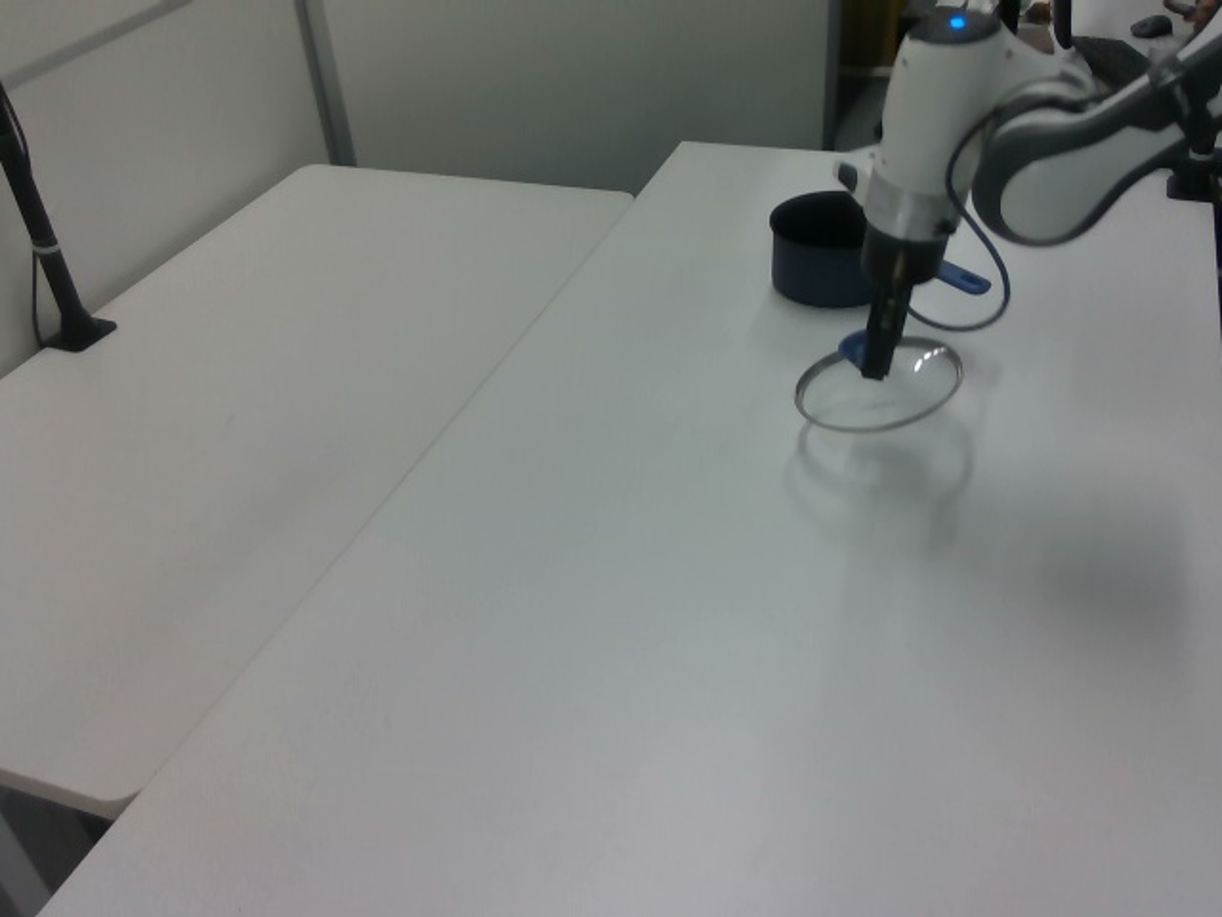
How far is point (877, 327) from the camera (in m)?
1.075
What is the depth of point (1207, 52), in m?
0.813
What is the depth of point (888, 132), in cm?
98.5
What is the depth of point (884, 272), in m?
1.070
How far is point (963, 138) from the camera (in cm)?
96.1
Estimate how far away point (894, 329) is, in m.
1.071
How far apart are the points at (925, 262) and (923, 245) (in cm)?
2.0
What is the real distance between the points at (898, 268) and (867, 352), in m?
0.088
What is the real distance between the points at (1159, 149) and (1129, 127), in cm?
3.0
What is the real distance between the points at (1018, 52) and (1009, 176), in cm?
12.0
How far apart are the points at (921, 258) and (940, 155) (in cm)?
10.8
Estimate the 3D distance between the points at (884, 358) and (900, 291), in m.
0.069
